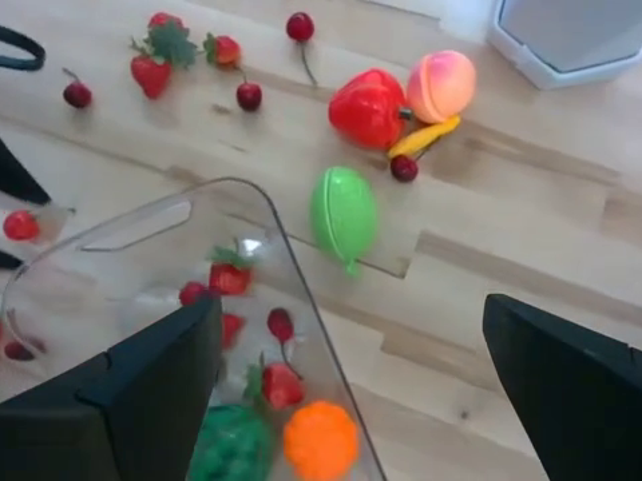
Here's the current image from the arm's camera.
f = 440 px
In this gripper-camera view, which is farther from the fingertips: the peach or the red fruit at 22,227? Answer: The red fruit
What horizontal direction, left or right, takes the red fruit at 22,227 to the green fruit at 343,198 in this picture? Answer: Right
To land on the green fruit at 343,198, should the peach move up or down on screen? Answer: Down
